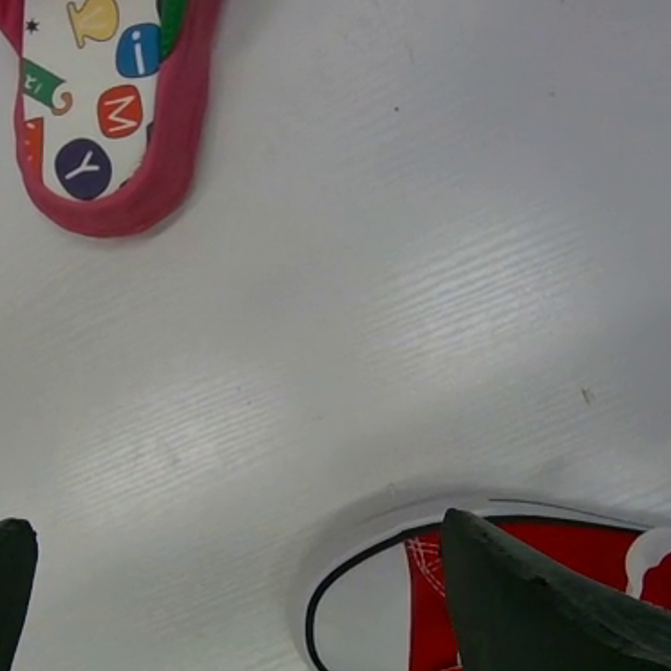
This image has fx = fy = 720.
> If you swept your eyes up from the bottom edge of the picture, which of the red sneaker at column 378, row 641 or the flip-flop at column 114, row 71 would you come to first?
the red sneaker
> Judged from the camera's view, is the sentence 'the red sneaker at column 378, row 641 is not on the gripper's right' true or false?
false
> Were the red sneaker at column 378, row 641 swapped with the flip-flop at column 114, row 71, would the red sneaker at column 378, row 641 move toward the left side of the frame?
yes
